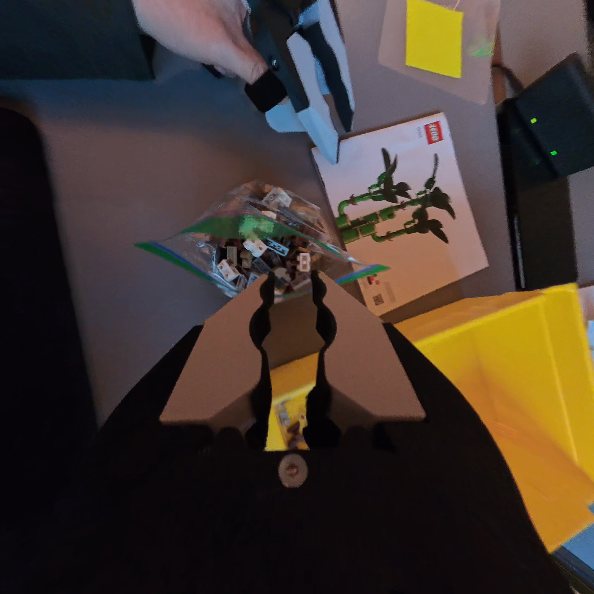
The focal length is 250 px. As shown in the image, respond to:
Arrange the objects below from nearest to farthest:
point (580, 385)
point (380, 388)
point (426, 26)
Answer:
point (380, 388)
point (580, 385)
point (426, 26)

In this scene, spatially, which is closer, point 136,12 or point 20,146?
point 136,12

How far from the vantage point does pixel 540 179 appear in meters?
0.34

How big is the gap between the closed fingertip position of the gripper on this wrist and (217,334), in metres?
0.07

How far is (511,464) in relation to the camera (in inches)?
11.14

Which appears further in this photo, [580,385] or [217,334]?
[580,385]

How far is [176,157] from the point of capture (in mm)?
238

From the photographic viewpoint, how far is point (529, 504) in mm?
243

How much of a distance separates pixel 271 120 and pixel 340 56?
79 mm

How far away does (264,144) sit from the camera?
0.26m

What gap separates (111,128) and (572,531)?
541 mm

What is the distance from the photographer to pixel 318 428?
0.862ft

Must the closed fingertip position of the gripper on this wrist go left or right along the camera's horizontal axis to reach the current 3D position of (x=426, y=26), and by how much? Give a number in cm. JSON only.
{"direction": "right", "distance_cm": 15.5}

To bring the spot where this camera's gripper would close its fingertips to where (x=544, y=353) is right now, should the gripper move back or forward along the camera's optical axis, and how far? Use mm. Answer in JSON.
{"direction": "forward", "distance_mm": 97}

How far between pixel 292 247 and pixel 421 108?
249mm

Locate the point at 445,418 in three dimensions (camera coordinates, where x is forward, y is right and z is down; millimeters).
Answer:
(63, 38, 31)

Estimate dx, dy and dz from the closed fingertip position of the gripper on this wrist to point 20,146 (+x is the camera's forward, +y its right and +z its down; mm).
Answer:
(46, -219, -107)

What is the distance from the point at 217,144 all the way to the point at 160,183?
0.07 meters

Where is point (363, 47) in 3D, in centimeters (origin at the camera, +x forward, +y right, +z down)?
(27.9, 7.5, -27.9)

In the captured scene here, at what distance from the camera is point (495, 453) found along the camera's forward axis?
0.186 feet

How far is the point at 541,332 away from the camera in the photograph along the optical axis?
0.25 m

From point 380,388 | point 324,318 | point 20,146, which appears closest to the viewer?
point 380,388

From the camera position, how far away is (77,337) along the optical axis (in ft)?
0.71

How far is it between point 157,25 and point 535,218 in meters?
0.46

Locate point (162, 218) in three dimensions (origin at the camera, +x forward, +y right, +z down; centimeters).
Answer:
(23.6, -12.8, -7.4)

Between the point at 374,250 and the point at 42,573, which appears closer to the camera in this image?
the point at 42,573

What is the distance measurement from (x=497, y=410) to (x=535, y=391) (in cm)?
6.5
